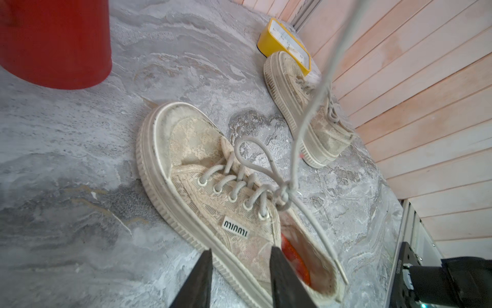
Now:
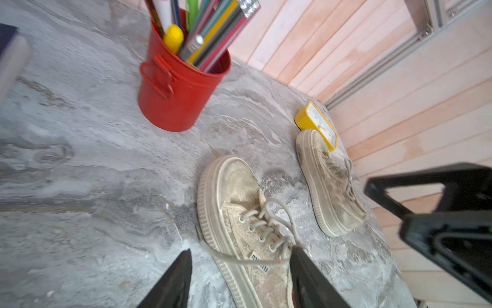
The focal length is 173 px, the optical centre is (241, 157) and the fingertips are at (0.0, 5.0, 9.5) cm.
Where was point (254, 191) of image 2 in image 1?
[215, 141]
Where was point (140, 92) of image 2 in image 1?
out of view
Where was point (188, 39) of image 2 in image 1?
out of view
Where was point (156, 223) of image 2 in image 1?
[82, 222]
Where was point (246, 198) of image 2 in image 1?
[207, 153]
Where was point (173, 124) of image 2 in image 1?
[70, 76]
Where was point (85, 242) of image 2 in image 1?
out of view
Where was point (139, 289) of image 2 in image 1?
out of view
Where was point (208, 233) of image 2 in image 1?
[164, 211]
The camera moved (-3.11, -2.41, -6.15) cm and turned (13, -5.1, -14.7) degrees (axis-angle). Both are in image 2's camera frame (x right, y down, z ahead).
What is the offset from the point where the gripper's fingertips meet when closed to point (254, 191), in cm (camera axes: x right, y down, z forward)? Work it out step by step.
In image 1: (215, 141)
Lens distortion: small
Without the rotation = (215, 141) rotated by (-13, 5.1, 14.7) degrees = (230, 176)
Parallax in x = 230 - 254 = -24 px
Pixels from centre = 230 - 241 = -11 px
Depth = (focal length · move right - pixels from centre · move ahead) / parallax = (173 · (-3.11) - (-11) · (-6.15)) / (-24) = (-538.03 - 67.65) / (-24) = -605.68 / (-24) = 25.2 cm
Right of the camera ≈ 1.9 cm
Down from the camera ≈ 4.7 cm
Offset = (right, down, depth) - fingertips = (1.9, 4.7, 25.2) - (0.0, 5.0, 9.5) = (1.9, -0.3, 15.7) cm
Between the fingers? no
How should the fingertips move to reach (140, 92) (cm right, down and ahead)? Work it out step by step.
In image 1: out of view, so can't triangulate
Depth ≈ 23.5 cm
Right of the camera ≈ -13.8 cm
Down from the camera ≈ -8.3 cm
Offset = (right, down, depth) - fingertips = (-13.8, -8.3, 23.5) - (0.0, 5.0, 9.5) = (-13.8, -13.3, 14.0) cm
Between the fingers? no
